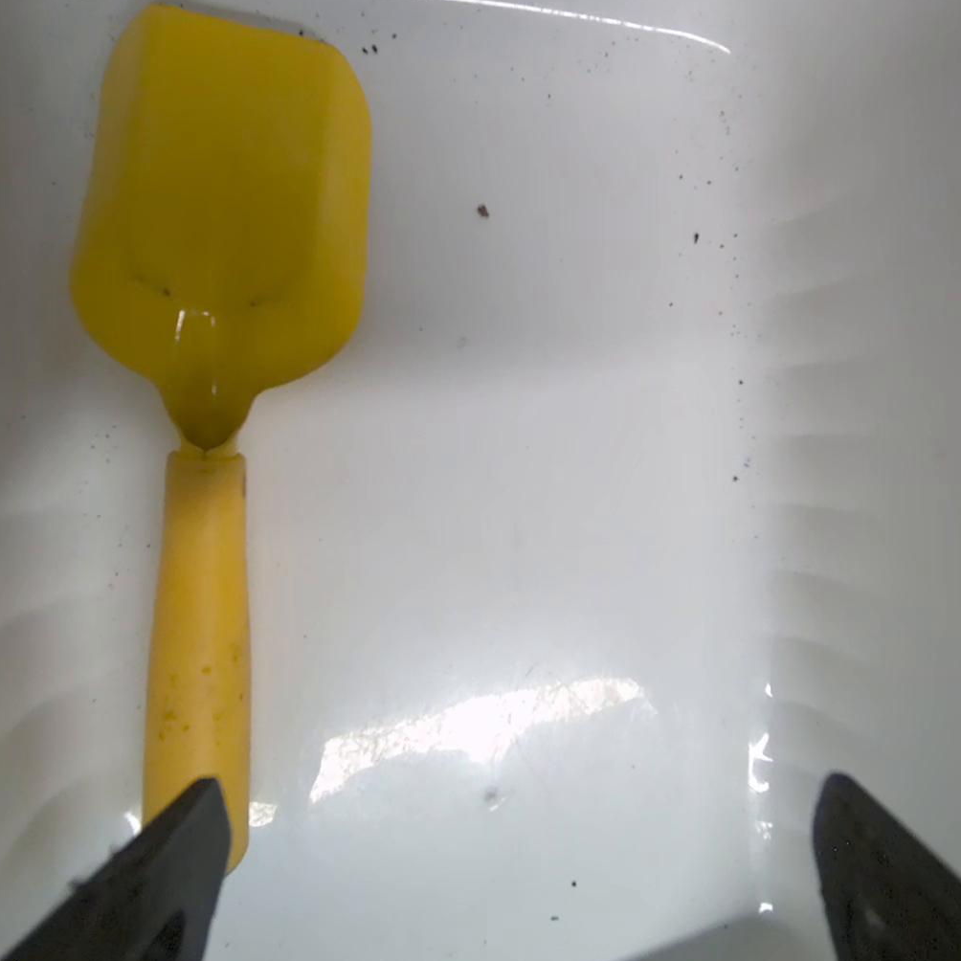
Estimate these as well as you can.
what depth is the yellow shovel near column 221, row 233 at
Use cm. No need to be exact. Just the number.

14

What planar nudge makes the fingers point straight at the yellow shovel near column 221, row 233, in cm? No need to be exact. Just the number. Count right and down as positive.

[-6, -6]

